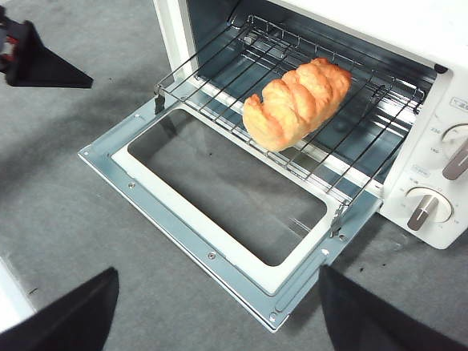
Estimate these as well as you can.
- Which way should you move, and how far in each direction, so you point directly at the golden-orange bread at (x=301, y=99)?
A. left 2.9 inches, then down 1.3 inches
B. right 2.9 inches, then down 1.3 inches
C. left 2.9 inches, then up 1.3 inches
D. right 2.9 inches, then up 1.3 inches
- D
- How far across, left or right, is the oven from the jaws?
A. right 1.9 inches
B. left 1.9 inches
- A
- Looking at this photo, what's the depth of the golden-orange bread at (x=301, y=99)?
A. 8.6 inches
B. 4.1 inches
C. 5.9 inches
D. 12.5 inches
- D
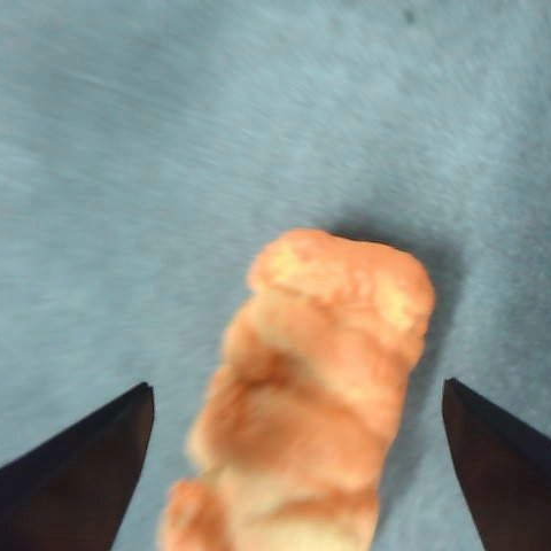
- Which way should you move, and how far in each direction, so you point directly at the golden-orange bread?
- left 0.1 inches, then down 0.6 inches
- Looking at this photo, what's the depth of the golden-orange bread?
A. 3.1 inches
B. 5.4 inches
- B
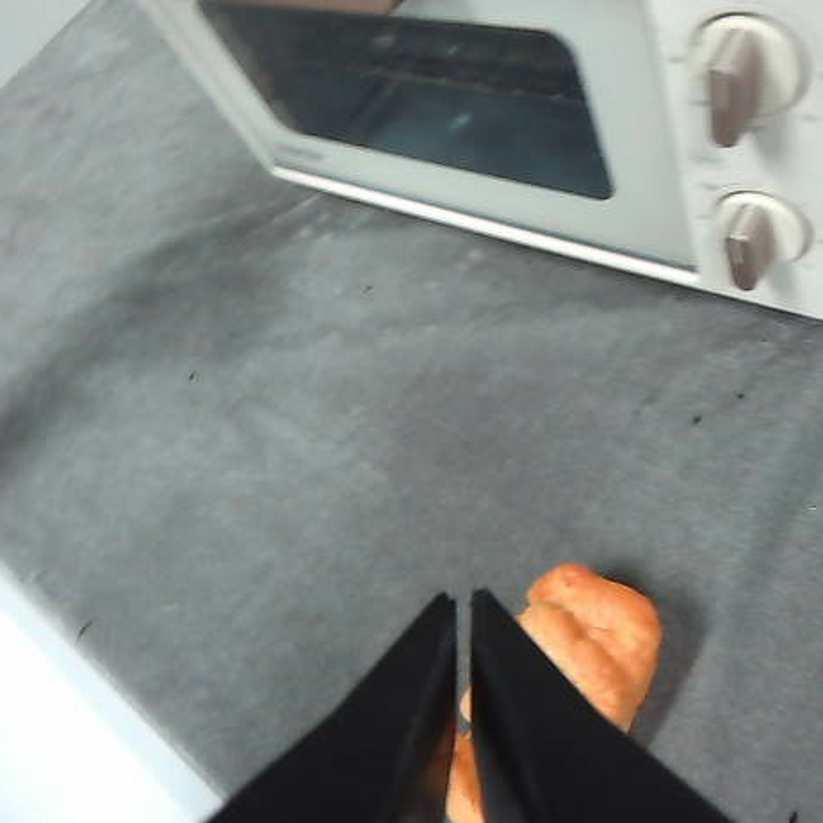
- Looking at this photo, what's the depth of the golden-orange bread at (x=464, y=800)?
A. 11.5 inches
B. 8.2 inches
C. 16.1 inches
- A
